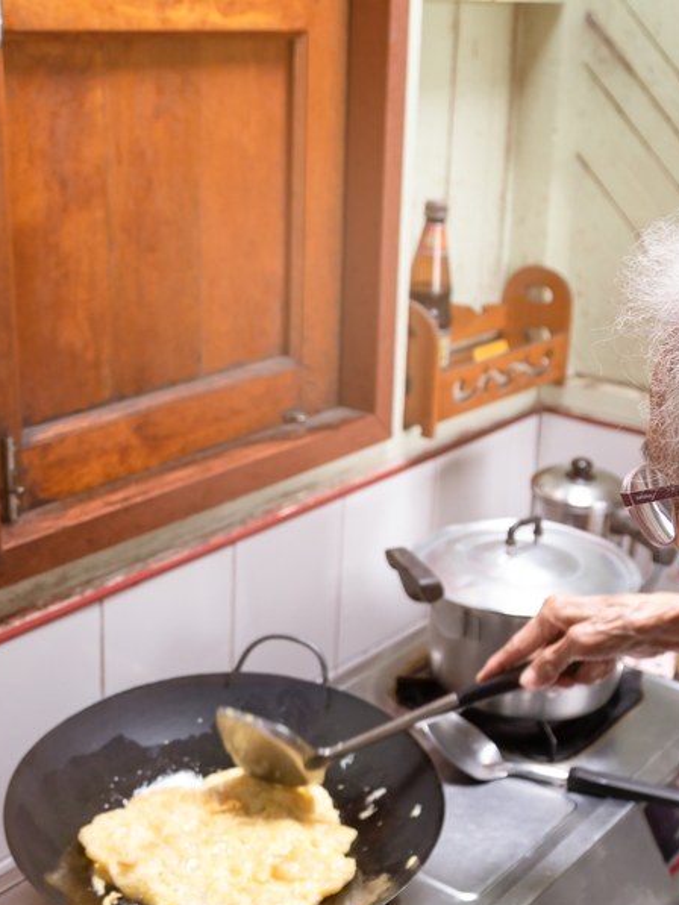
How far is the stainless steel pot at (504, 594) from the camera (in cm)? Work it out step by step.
Endpoints: (398, 578), (643, 579)
Real span ≈ 30.5 cm
Apparent span = √((643 − 398)² + (579 − 578)²) = 245 px
Focal length ≈ 1310 px
Distance = focal length × real span ÷ apparent span = 1310 × 30.5 ÷ 245 = 163.1 cm
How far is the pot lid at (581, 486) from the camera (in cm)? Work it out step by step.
Endpoints: (531, 478), (620, 487)
Real span ≈ 13.5 cm
Apparent span = √((620 − 531)² + (487 − 478)²) = 89 px
Distance = focal length × real span ÷ apparent span = 1310 × 13.5 ÷ 89 = 198.7 cm
